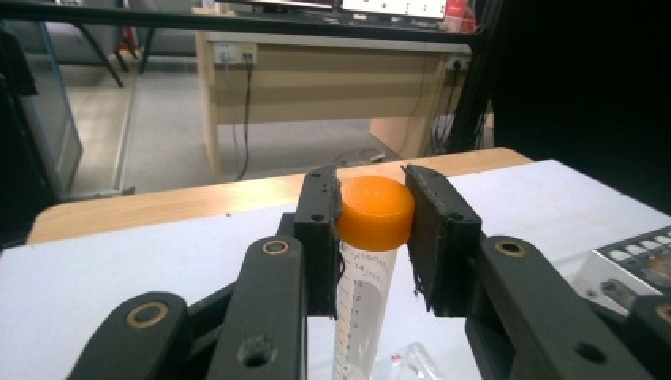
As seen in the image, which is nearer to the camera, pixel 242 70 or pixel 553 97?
pixel 553 97

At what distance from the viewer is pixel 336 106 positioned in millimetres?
1688

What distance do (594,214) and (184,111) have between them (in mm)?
2670

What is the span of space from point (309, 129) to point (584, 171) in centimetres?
170.2

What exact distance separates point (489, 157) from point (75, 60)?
3239 millimetres

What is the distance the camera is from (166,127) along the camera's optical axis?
231.6 centimetres

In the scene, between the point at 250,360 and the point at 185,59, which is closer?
the point at 250,360

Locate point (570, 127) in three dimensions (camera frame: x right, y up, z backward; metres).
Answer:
(0.817, 0.217, -1.184)

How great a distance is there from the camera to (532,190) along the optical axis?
0.532 meters

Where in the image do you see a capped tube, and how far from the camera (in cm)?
[364,262], 9.0 cm

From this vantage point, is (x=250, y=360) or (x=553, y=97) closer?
(x=250, y=360)

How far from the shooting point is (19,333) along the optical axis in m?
0.248

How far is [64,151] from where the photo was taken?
1435 mm

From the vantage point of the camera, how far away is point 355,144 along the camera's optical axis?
2301 mm

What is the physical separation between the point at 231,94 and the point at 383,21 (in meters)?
0.854

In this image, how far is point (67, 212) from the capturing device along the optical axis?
398mm

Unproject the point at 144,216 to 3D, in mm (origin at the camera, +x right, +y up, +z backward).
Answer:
(-227, -31, -409)

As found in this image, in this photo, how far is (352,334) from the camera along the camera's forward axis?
0.341 ft
